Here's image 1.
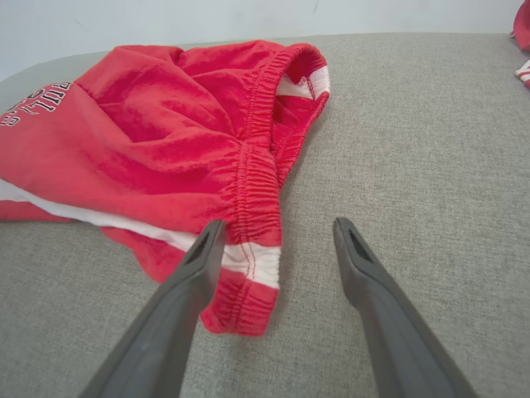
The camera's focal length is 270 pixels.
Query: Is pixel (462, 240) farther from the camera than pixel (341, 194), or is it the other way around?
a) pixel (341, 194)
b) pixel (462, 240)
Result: a
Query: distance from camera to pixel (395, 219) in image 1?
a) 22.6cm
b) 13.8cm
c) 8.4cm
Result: b
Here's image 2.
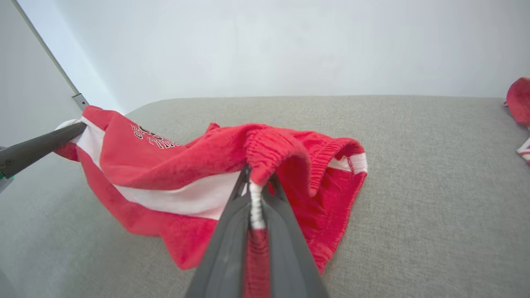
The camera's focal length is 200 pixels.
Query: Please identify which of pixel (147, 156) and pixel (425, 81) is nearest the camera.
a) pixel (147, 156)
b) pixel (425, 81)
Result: a
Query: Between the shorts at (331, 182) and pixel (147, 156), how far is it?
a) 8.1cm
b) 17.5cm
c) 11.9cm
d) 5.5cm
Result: b
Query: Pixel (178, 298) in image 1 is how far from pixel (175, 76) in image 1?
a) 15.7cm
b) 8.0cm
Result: a
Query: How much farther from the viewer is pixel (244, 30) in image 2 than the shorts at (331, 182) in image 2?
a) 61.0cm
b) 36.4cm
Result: b
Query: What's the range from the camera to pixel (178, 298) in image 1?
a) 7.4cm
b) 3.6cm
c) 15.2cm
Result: a
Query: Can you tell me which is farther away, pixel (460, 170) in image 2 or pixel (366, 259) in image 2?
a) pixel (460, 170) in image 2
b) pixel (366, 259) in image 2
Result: a
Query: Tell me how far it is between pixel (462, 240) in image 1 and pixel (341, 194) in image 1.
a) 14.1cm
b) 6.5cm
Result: b
